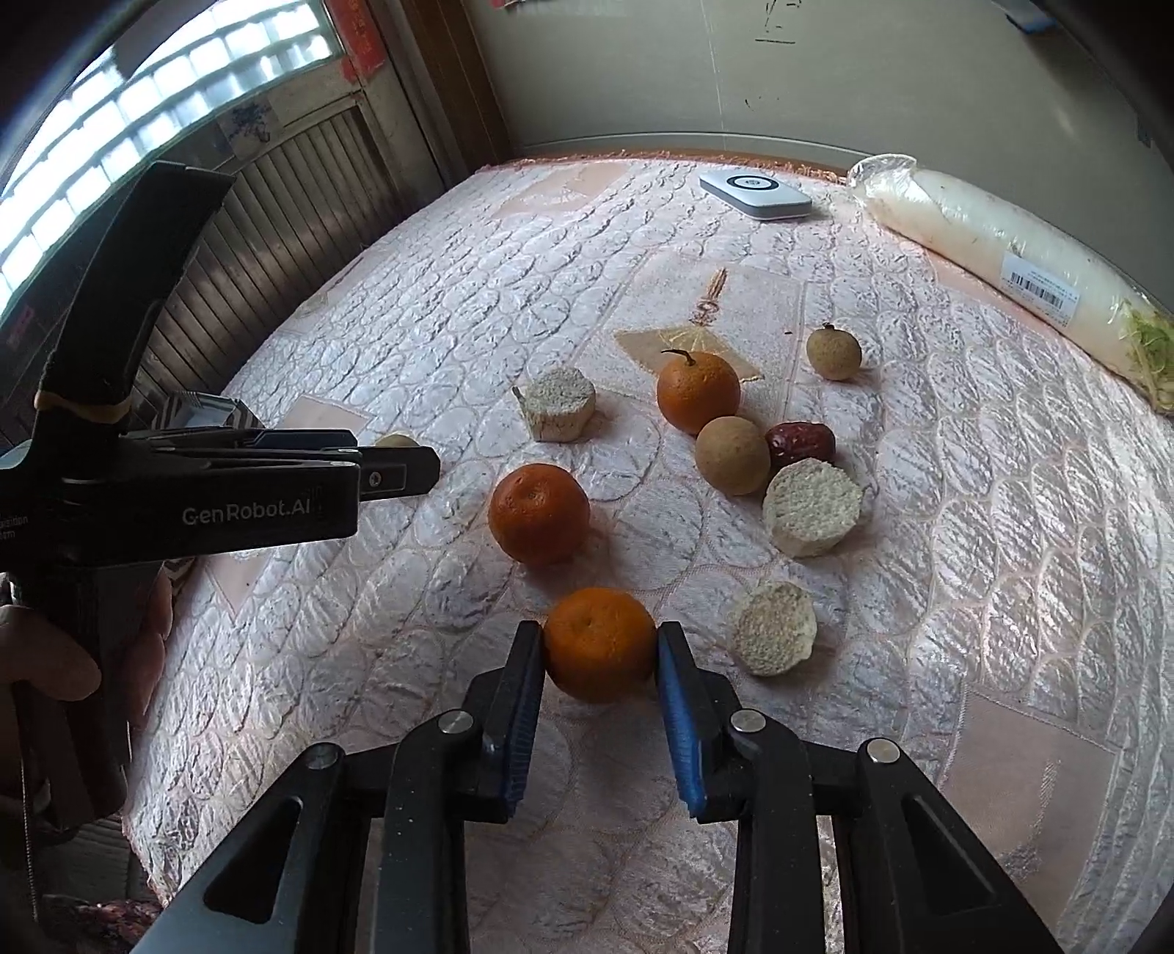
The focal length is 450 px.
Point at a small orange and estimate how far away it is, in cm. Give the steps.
Position in the image: (599, 644)
Edge pixels: (599, 587), (599, 703)
Size in pixels = 703 - 587 = 116 px
True size ≈ 3.1 cm
Depth = focal length × true size / size in pixels = 450 × 3.1 / 116 = 12.0 cm
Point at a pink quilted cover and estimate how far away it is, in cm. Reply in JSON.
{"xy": [441, 294], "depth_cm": 28.5}
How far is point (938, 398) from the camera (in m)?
0.160
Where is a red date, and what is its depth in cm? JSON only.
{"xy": [800, 441], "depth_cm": 14.5}
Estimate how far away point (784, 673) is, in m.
0.124
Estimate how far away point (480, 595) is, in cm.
15.9
